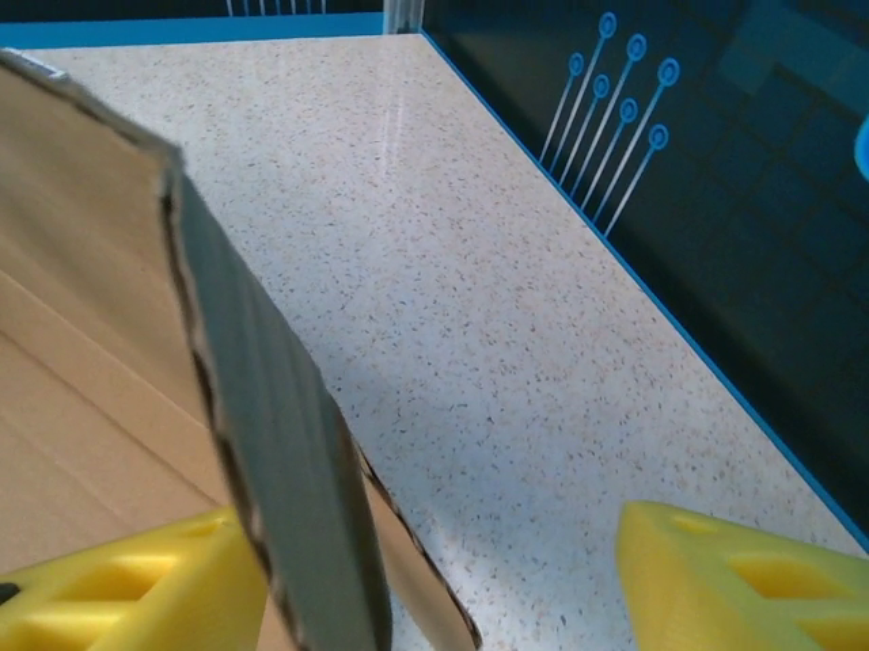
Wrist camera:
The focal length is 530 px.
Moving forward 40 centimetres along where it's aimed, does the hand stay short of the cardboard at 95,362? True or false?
False
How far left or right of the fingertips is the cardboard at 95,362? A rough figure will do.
19 centimetres to the left
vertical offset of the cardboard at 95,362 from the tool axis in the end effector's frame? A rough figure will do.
7 centimetres down
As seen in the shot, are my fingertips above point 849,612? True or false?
True
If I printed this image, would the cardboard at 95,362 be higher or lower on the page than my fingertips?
Higher
